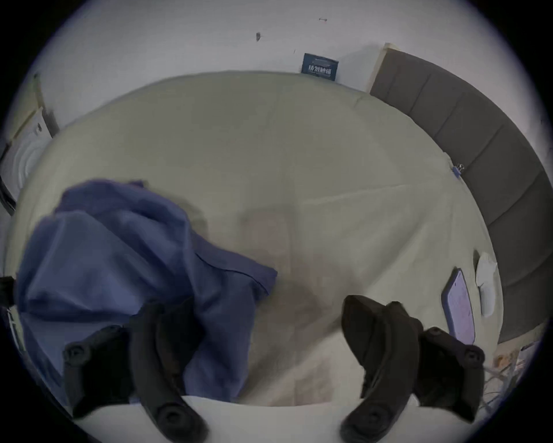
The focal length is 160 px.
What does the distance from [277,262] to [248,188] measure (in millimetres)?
75

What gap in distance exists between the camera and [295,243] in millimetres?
131

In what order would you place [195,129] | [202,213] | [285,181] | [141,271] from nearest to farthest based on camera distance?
1. [141,271]
2. [202,213]
3. [285,181]
4. [195,129]

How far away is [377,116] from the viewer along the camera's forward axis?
0.321 meters

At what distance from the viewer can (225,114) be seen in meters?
0.229

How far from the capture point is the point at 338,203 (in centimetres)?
15.6

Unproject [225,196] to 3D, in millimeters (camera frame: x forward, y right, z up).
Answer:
(145, -47, 24)

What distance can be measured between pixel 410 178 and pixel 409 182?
0.52 inches

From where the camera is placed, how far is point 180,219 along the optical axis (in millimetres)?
110

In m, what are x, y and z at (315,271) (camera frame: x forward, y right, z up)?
(0.121, 0.030, -0.038)

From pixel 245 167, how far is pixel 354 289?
0.517 feet

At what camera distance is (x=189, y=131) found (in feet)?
0.645

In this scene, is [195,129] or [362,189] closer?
[362,189]

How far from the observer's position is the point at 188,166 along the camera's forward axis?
0.160m

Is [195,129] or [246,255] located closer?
[246,255]

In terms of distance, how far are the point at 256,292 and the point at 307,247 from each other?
2.10 inches

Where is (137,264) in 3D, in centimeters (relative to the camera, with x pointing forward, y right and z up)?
(9.4, -10.7, -3.3)

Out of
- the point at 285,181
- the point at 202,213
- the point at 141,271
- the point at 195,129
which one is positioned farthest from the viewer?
the point at 195,129

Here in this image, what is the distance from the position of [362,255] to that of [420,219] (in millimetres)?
123

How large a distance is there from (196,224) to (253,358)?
113 mm

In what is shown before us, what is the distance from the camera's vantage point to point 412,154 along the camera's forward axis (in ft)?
0.788

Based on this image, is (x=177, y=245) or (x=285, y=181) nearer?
(x=177, y=245)

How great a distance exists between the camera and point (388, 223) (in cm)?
15.2
